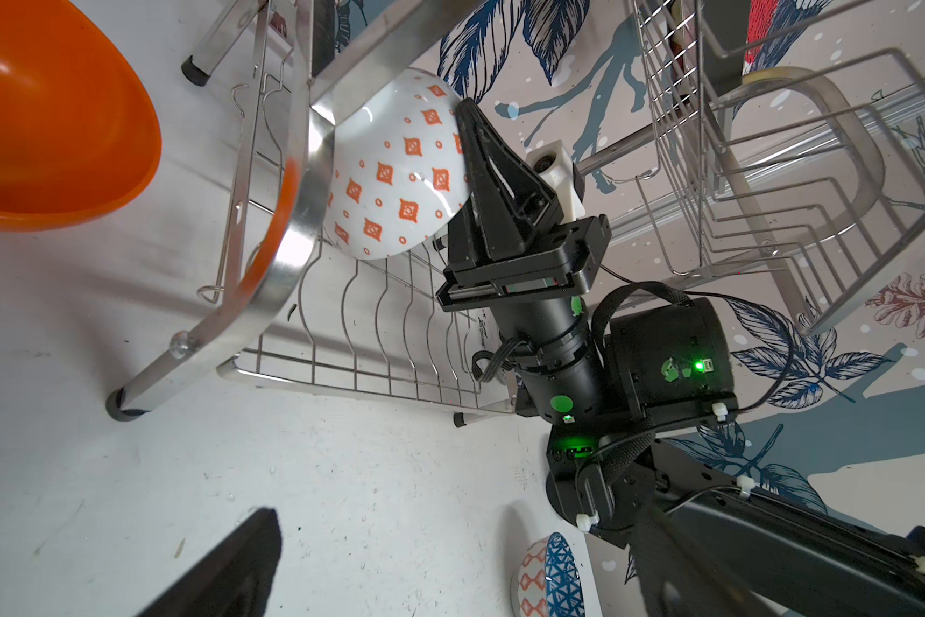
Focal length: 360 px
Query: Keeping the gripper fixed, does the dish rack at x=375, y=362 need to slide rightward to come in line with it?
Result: yes
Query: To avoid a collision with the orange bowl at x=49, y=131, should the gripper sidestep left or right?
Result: right
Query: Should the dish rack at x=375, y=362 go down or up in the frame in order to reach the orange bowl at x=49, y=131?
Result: up
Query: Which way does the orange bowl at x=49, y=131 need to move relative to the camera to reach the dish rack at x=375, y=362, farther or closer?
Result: farther
